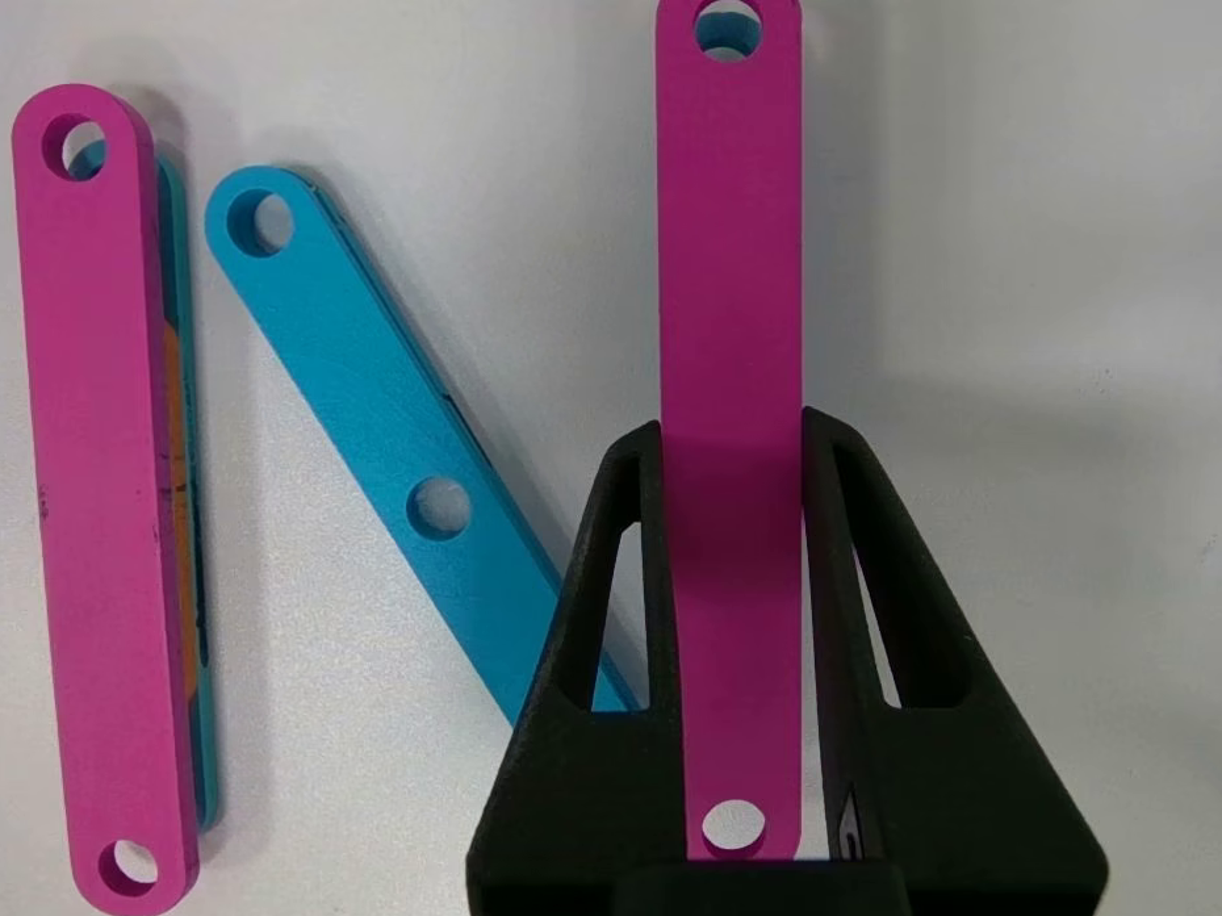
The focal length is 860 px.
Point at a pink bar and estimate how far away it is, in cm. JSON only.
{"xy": [731, 103], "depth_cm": 11.4}
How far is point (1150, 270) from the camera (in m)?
0.129
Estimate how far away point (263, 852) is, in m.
0.146
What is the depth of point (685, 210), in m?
0.116
